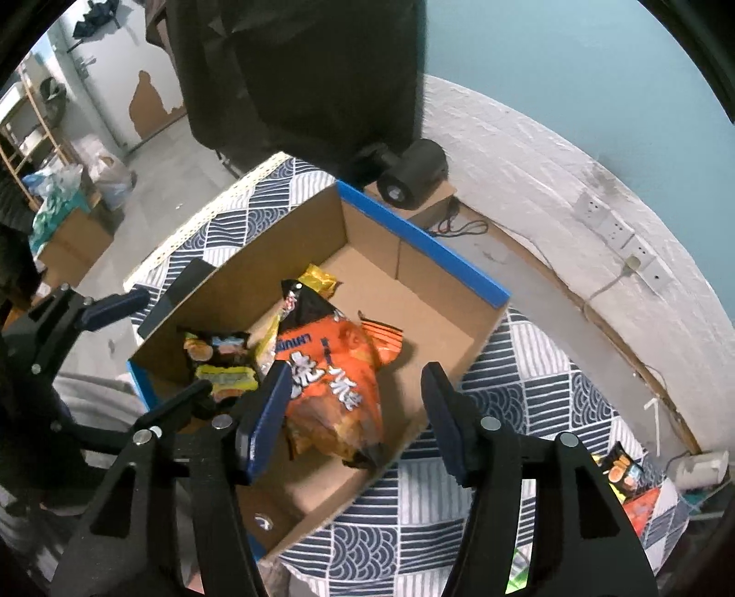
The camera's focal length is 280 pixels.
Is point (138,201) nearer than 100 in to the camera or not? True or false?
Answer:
true
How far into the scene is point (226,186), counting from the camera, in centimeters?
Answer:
105.9 cm
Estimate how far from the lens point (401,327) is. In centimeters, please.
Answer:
33.6 cm
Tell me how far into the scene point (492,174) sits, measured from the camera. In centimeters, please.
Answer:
69.0 cm
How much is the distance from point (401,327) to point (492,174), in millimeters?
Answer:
623 mm
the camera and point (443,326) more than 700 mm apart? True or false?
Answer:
false
